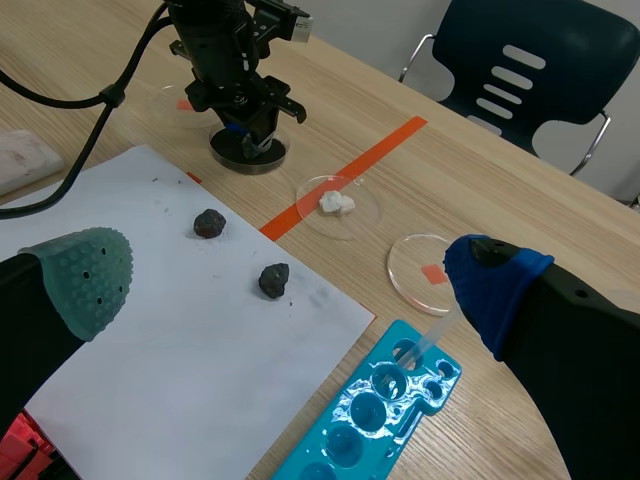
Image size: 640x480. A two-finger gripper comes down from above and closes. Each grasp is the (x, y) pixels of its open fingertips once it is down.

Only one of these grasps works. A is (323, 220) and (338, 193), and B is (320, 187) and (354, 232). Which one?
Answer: A

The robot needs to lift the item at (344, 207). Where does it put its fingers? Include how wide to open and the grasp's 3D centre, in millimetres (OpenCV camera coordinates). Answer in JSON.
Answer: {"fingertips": [[307, 214], [359, 198]], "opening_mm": 65, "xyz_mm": [8, -33, 405]}

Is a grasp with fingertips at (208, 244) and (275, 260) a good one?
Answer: No

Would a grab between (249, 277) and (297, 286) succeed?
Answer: Yes

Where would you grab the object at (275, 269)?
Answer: [[246, 279], [299, 287]]

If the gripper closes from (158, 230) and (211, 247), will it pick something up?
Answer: No

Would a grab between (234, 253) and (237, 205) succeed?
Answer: No

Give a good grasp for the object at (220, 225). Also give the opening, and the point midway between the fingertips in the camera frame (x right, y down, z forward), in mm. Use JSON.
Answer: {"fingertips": [[182, 228], [237, 226]], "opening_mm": 48, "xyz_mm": [-105, -9, 354]}

